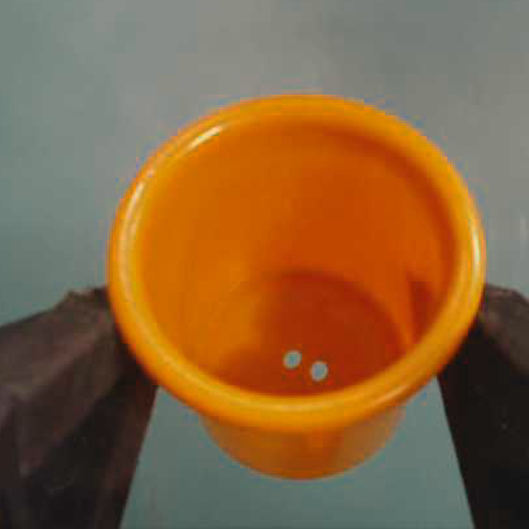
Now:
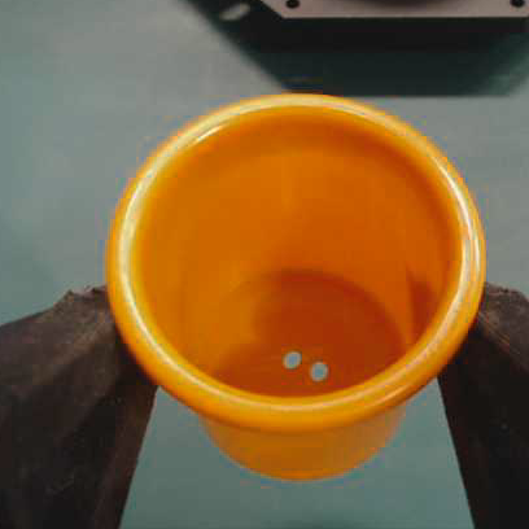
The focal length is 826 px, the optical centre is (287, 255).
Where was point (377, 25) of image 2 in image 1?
out of view
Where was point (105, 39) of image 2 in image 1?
out of view
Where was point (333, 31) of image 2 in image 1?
out of view
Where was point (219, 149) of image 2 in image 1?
moved
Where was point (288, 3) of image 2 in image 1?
out of view
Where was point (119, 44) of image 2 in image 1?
out of view
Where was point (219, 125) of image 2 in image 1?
moved
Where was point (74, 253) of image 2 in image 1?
[143, 66]
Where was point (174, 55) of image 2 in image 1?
out of view
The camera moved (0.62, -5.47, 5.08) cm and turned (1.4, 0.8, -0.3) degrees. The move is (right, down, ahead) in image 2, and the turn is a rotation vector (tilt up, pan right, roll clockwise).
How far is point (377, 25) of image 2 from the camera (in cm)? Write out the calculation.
Same point in image 1: out of view, so can't triangulate
Estimated depth ≈ 24.0 cm
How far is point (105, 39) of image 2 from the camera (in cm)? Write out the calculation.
Same point in image 1: out of view, so can't triangulate
Estimated depth ≈ 26.3 cm
